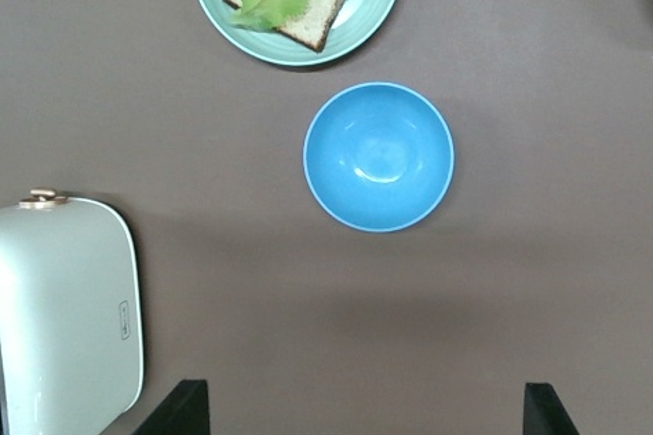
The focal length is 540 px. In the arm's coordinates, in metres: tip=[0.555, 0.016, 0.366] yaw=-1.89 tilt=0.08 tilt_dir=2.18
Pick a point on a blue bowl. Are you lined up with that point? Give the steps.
Blue bowl: at (376, 157)
Going straight down, the gripper lands at: (409, 202)
Offset right in the image ≈ -0.031 m
Offset up in the image ≈ 0.042 m
Image right, in the arm's axes = (cos(yaw), sin(yaw)) = (cos(-1.89), sin(-1.89)) = (-0.314, -0.949)
Image up, in the arm's axes = (-sin(yaw), cos(yaw)) = (0.949, -0.314)
Move = offset right × image right + offset up × image up = -0.031 × (-0.314, -0.949) + 0.042 × (0.949, -0.314) = (0.050, 0.016) m
Goal = tip + move = (0.555, 0.016) + (0.050, 0.016) = (0.605, 0.032) m
Length of the move = √(0.050² + 0.016²) = 0.052 m
Lined up (within 0.02 m)? 0.052 ≥ 0.02, so no
